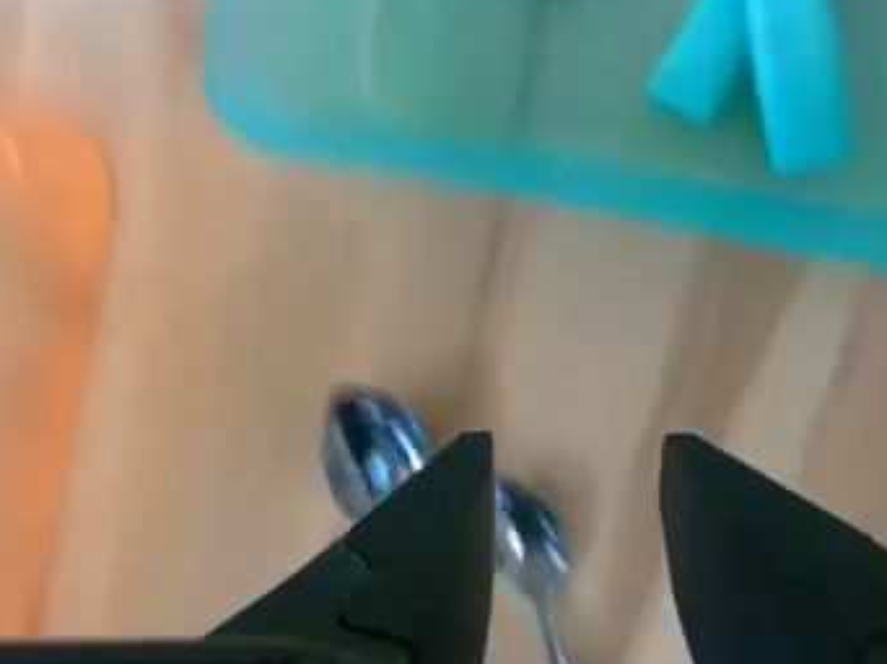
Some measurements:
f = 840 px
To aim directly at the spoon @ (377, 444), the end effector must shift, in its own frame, down.
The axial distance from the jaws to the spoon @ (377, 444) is 12.3 centimetres.
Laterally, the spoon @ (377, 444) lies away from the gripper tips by 4.7 centimetres left.
